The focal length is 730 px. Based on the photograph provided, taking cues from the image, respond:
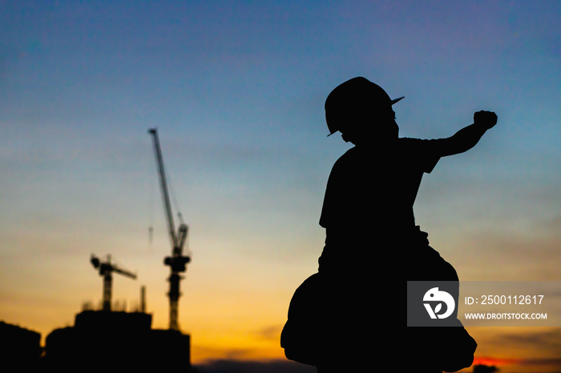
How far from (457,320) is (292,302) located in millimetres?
1461

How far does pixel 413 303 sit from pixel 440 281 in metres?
0.34

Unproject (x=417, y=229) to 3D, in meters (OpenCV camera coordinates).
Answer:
(1.20, 0.38, 6.38)

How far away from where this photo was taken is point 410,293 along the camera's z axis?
6168 mm

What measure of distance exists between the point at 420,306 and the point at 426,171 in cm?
116

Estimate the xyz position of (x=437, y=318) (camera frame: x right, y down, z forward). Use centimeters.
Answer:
(135, 113, 627)

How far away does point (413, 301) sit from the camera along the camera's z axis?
6.13m

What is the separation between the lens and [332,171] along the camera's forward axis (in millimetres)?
6926

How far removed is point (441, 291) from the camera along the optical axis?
632 cm

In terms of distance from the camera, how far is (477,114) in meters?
6.20

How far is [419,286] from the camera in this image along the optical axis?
6242 mm

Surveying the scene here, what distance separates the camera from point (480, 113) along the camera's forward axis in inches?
243

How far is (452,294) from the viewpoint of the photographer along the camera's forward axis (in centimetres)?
631

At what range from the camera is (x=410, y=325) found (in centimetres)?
613

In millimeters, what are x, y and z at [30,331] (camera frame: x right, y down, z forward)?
(-14301, 8306, 41625)
